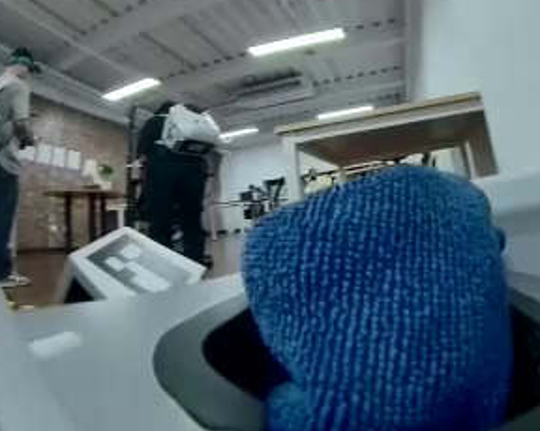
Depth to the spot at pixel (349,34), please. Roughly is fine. Around 3119 mm.
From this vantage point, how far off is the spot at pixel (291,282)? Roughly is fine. Close to 75 mm.
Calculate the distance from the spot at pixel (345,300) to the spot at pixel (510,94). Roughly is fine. roughly 601 mm
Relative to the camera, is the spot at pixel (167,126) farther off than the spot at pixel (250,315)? yes
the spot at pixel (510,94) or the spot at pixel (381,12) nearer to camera The spot at pixel (510,94) is nearer the lens.
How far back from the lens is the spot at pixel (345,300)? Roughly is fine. It's about 68 mm away.
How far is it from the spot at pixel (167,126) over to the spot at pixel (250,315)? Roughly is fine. I'd say 1916 mm.
